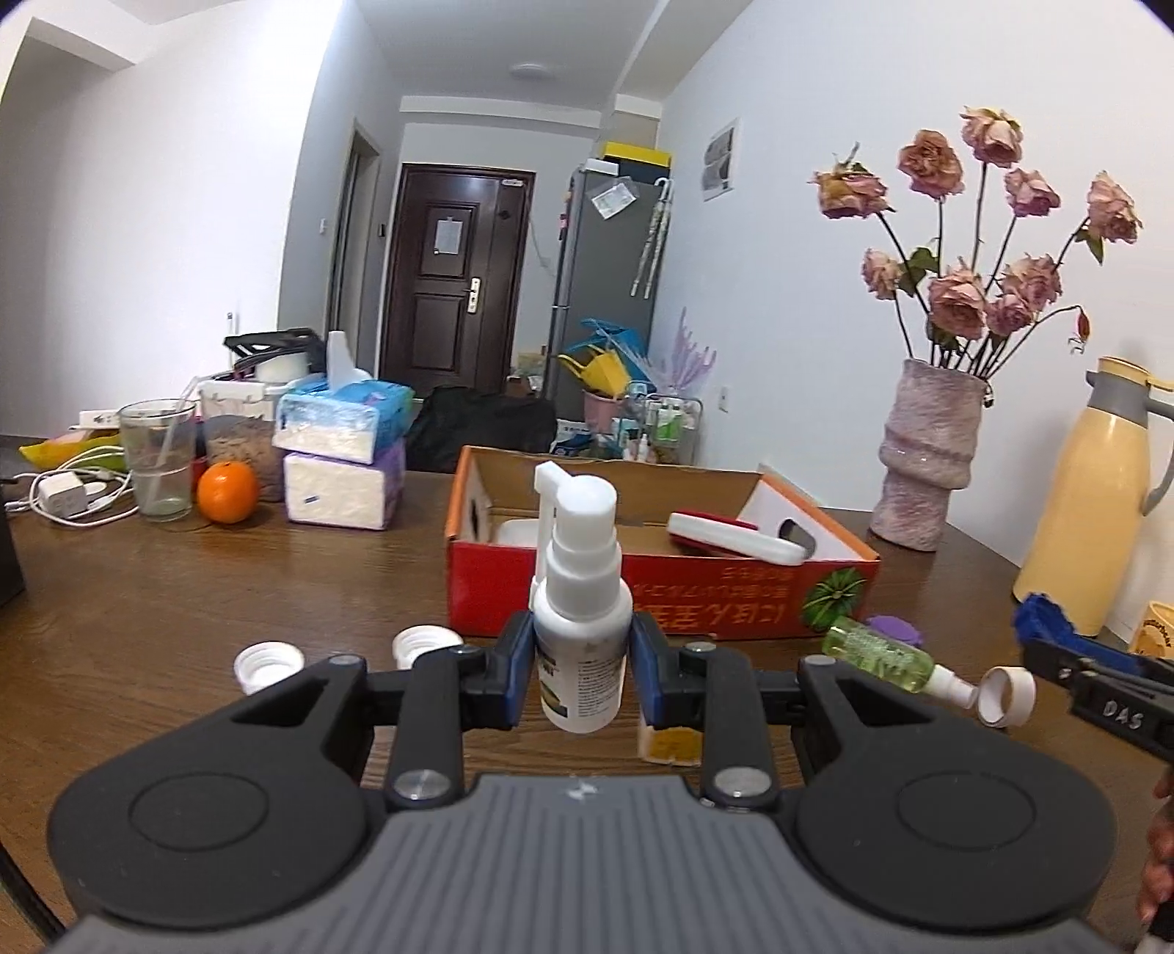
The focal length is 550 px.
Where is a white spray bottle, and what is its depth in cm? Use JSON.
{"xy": [580, 601], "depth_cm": 12.4}
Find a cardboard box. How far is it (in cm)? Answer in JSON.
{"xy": [731, 597], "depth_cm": 37.5}
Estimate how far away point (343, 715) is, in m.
0.076
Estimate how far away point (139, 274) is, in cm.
206.2
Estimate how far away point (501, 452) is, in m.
0.548
